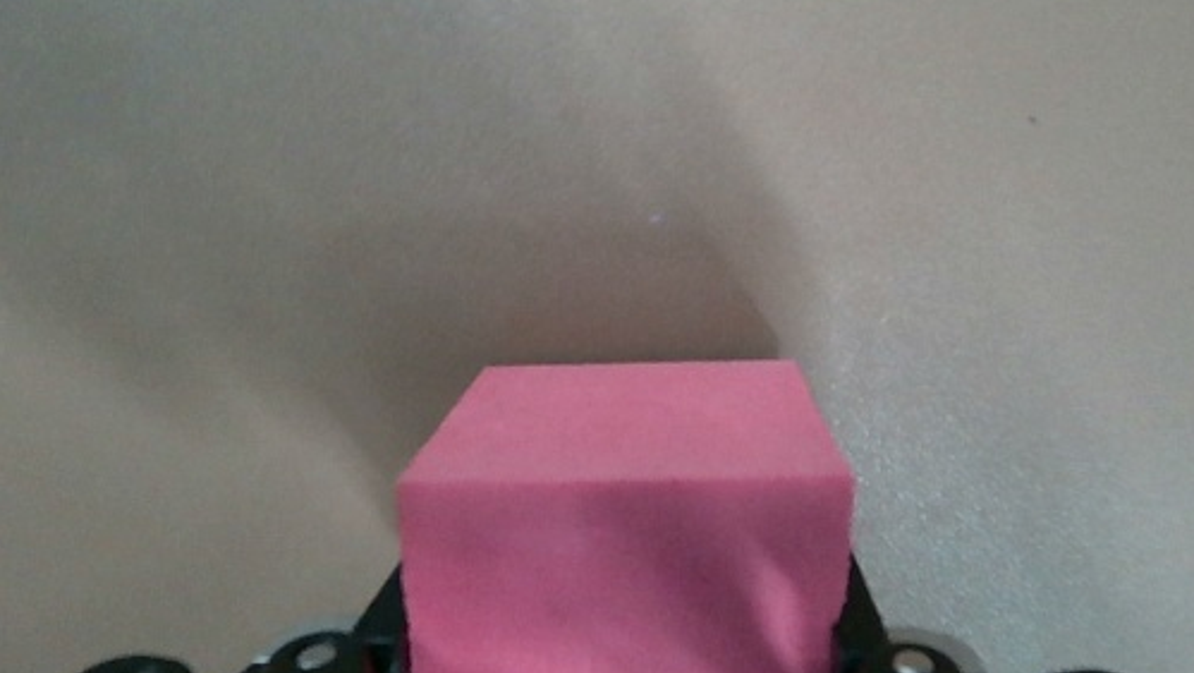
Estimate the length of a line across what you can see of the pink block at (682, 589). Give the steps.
Real size ≈ 5.7 cm
Edge pixels: (405, 589), (843, 589)
Size in the image = 843 − 405 = 438 px
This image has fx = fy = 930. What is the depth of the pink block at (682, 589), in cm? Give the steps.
Depth = focal length × real size ÷ size in the image = 930 × 5.7 ÷ 438 = 12.1 cm
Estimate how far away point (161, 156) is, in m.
0.171
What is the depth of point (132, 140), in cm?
17.0
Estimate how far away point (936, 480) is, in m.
0.191
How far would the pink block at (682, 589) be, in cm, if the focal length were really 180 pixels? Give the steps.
Depth = focal length × real size ÷ size in the image = 180 × 5.7 ÷ 438 = 2.3 cm
